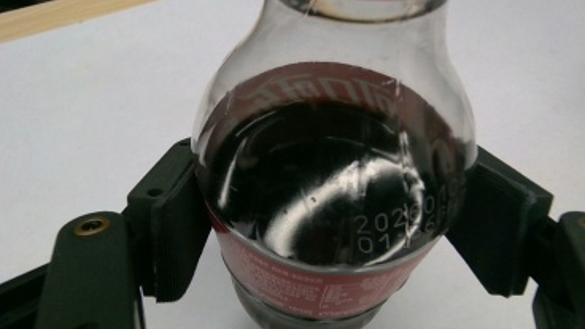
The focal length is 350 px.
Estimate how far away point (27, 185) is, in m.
0.223
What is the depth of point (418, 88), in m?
0.065
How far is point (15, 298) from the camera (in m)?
0.064
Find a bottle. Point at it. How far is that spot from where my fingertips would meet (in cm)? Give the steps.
Where the fingertips would meet: pixel (328, 160), depth ≈ 11.2 cm
Bottle: pixel (336, 150), depth ≈ 6.6 cm
Ahead = object depth − fingertip depth = 6.6 − 11.2 = -4.6 cm
Right of the fingertips ≈ -0.2 cm
Down from the fingertips ≈ -0.3 cm
Distance = √(ahead² + right² + down²) = √((-4.6)² + (-0.2)² + (-0.3)²) = 4.6 cm
